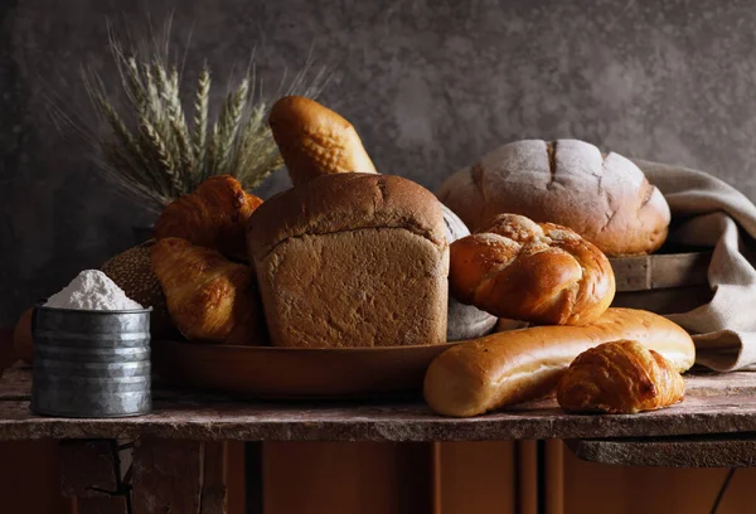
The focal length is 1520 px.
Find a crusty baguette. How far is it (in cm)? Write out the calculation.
Position in the image: (539, 359)
Opposite edges: (423, 389), (678, 326)
Span in pixels = √((678 - 423)² + (389 - 326)²) = 263 px
Real span ≈ 25.1 cm
Distance = focal length · real span / span in pixels = 1520 · 25.1 / 263 = 145.1 cm
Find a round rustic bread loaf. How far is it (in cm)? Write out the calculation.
Position in the image: (563, 193)
Opposite edges: (452, 175), (669, 213)
Span in pixels = √((669 - 452)² + (213 - 175)²) = 220 px
Real span ≈ 27.2 cm
Distance = focal length · real span / span in pixels = 1520 · 27.2 / 220 = 187.9 cm
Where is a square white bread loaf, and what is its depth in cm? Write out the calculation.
Position in the image: (350, 262)
Opposite edges: (250, 252), (446, 275)
Span in pixels = √((446 - 250)² + (275 - 252)²) = 197 px
Real span ≈ 19.7 cm
Distance = focal length · real span / span in pixels = 1520 · 19.7 / 197 = 152.0 cm
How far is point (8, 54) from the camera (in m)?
2.10
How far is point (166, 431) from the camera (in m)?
1.38
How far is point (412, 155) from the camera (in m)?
2.18
